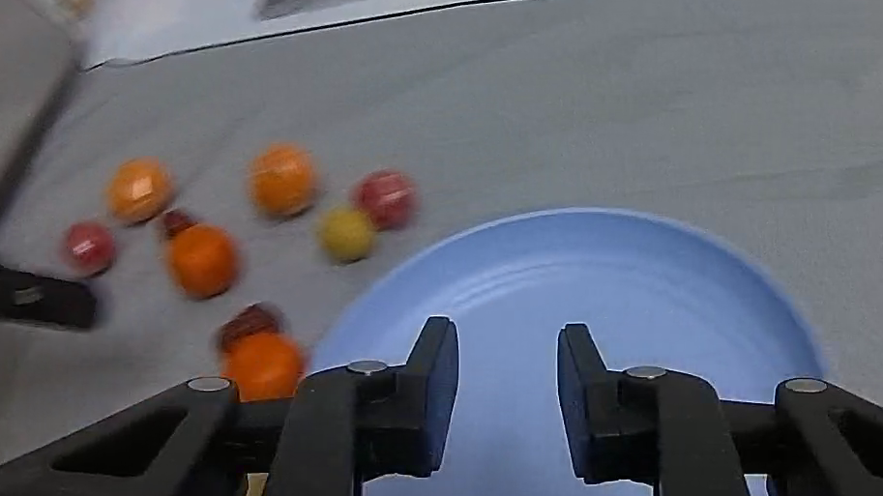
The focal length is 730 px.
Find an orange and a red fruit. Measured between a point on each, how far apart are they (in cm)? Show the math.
Orange: at (264, 365), depth ~ 28.3 cm
Red fruit: at (388, 195), depth ~ 35.6 cm
Gap across the image ~ 8.1 cm
Depth gap = 35.6 - 28.3 = 7.3 cm
Distance = sqrt(gap across the image**2 + depth gap**2) = sqrt(8.1**2 + 7.3**2) = 10.9 cm
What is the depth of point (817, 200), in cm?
32.4
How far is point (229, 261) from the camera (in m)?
0.344
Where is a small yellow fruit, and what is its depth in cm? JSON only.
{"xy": [345, 230], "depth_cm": 34.7}
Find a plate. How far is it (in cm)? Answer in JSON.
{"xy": [662, 291], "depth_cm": 29.5}
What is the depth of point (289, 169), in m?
0.371
